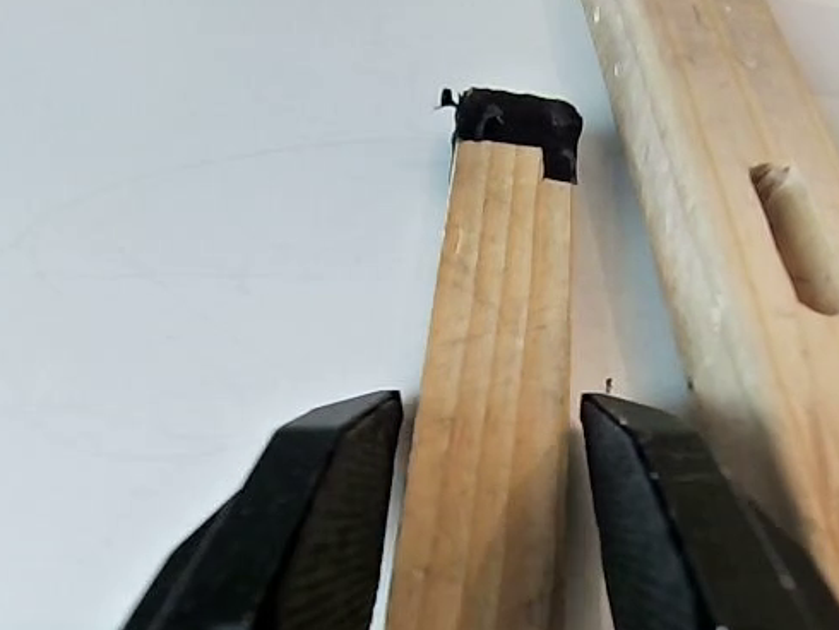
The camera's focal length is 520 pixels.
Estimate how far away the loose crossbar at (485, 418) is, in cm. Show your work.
True size ≈ 2.7 cm
Endpoints: (417, 416), (569, 421)
Size in pixels = √((569 − 417)² + (421 − 416)²) = 152 px
Distance = focal length × true size ÷ size in pixels = 520 × 2.7 ÷ 152 = 9.2 cm
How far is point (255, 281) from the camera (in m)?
0.105
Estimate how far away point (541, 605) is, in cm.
7.8
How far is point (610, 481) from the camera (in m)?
0.083
